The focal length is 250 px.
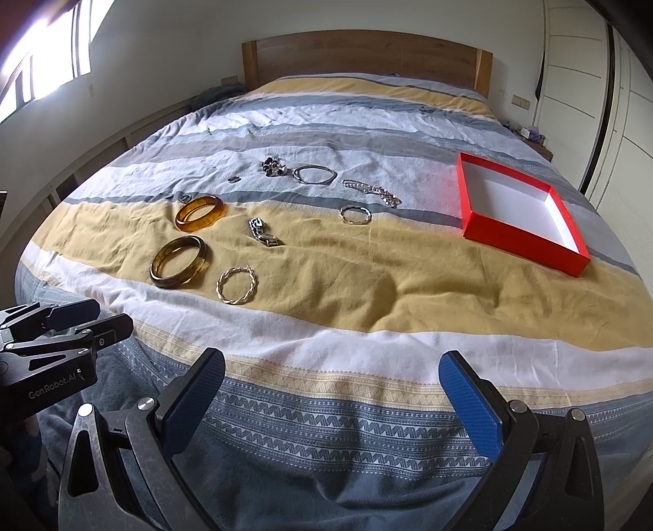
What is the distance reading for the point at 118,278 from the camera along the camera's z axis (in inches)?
9.50

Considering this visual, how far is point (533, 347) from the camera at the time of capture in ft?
0.548

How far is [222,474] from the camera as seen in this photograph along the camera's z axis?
0.403 ft

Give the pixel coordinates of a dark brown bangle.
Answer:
(178, 262)

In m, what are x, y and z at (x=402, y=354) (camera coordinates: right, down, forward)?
(0.051, 0.055, 0.173)

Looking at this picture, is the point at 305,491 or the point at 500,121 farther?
the point at 500,121

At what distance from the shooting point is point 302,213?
30.9 centimetres

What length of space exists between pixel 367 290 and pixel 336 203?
0.150 m

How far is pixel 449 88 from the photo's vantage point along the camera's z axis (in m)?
1.112

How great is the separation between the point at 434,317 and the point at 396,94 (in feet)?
4.612

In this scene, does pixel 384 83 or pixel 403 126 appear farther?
pixel 384 83

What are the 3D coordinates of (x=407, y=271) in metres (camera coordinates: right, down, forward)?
(0.073, -0.007, 0.241)

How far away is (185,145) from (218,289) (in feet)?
2.187

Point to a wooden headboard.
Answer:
(367, 57)

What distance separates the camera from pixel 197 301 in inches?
8.37

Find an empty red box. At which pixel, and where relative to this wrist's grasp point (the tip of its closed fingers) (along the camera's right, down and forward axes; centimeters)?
[520,213], offset (30.7, -14.3, 18.7)

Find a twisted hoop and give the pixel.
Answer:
(237, 285)

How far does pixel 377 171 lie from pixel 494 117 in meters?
1.322

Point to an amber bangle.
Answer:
[201,213]

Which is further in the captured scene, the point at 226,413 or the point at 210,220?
the point at 210,220

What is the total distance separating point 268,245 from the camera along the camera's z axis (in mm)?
266

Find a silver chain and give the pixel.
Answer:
[263,233]

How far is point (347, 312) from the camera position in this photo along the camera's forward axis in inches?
8.46
